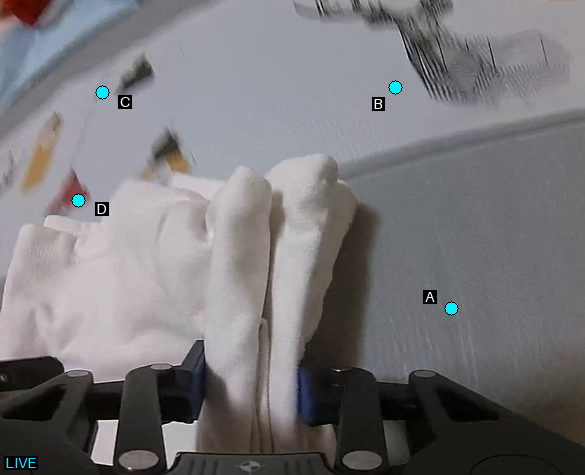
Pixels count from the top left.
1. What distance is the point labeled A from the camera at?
0.17 metres.
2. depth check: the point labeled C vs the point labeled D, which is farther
The point labeled C.
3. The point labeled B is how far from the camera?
0.24 metres.
